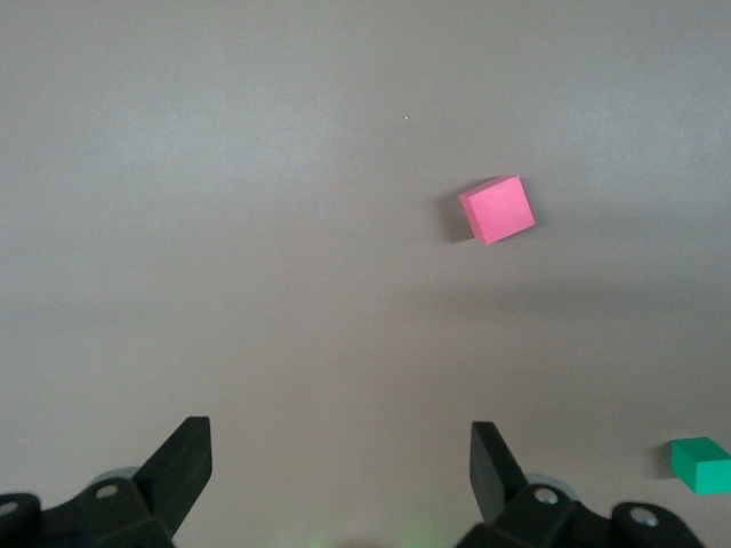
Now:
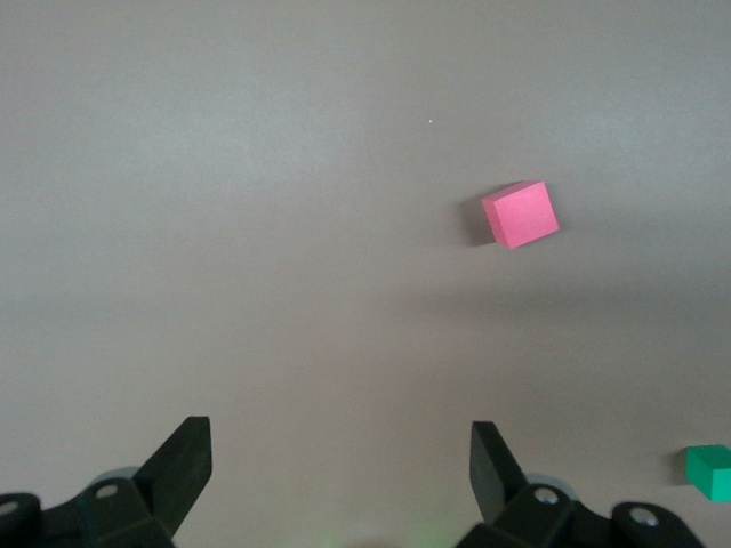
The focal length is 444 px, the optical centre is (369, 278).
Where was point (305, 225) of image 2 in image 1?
[284, 224]
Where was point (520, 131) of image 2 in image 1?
[496, 126]
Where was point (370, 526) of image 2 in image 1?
[357, 525]
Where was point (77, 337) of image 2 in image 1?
[60, 340]
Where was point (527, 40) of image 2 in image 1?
[500, 35]
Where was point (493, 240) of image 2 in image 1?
[472, 236]
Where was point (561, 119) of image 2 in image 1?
[537, 113]
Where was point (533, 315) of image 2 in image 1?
[515, 311]
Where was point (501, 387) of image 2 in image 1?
[485, 383]
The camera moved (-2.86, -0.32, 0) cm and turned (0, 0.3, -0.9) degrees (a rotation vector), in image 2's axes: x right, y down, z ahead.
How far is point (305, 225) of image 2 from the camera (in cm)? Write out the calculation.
Same point in image 1: (284, 224)
Lens distortion: small
Without the rotation = (284, 224) rotated by (0, -0.3, 0.9) degrees = (282, 223)
Disparity in x = 282 - 305 = -23 px
Pixels from centre = 282 - 369 = -87 px
Depth = (focal length · move right - pixels from centre · move ahead) / disparity = (444 · (-2.86) - (-87) · 0) / (-23) = (-1269.84 - 0) / (-23) = -1269.84 / (-23) = 55.2 cm
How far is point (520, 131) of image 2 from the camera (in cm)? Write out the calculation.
Same point in image 1: (496, 126)
Lens distortion: small
Without the rotation = (496, 126) rotated by (0, -0.3, 0.9) degrees = (496, 128)
Disparity in x = 496 - 520 = -24 px
Pixels from centre = 496 - 369 = 127 px
Depth = (focal length · move right - pixels from centre · move ahead) / disparity = (444 · (-2.86) - 127 · 0) / (-24) = (-1269.84 - 0) / (-24) = -1269.84 / (-24) = 52.9 cm
